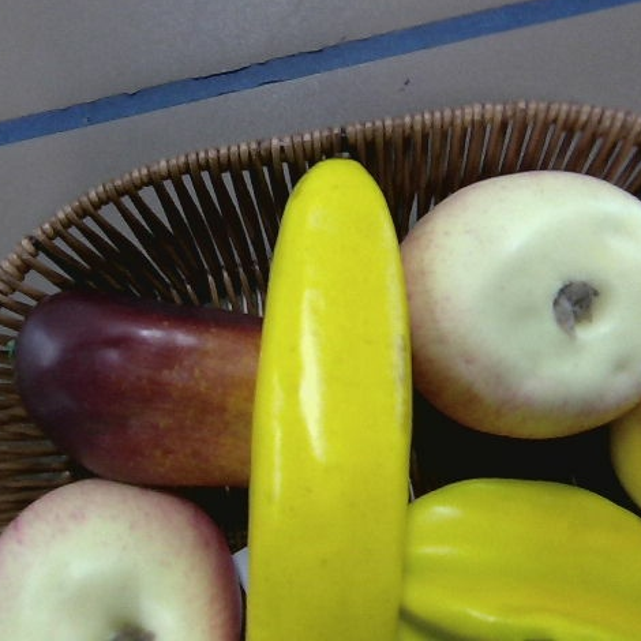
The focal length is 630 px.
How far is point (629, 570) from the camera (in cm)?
16.8
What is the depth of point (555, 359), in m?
0.158
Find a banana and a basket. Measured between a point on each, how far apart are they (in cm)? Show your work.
Banana: at (333, 382), depth ≈ 14.4 cm
Basket: at (182, 231), depth ≈ 22.3 cm
Gap across the image ≈ 6.3 cm
Depth gap = 22.3 - 14.4 = 7.9 cm
Straight-line distance = √(gap across the image² + depth gap²) = √(6.3² + 7.9²) = 10.1 cm
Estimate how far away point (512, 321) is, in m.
0.159
